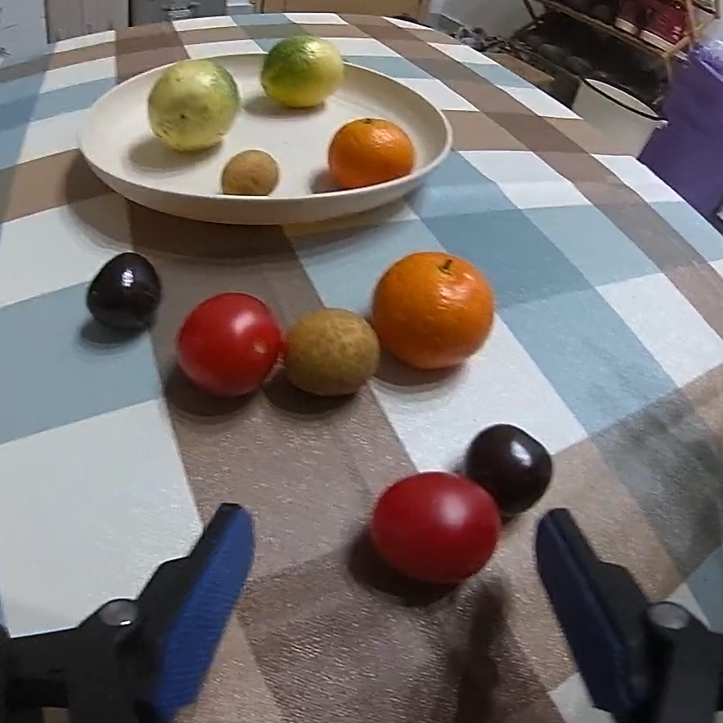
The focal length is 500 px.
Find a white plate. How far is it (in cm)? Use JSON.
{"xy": [118, 144], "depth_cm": 21.8}
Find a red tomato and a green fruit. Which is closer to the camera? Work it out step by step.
Red tomato: pixel (435, 527), depth ≈ 11.4 cm
Green fruit: pixel (194, 95), depth ≈ 19.4 cm
Compare the depths: 11.4 < 19.4
Answer: red tomato
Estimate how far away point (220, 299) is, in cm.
14.1
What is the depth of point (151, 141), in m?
0.232
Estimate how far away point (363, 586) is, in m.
0.126
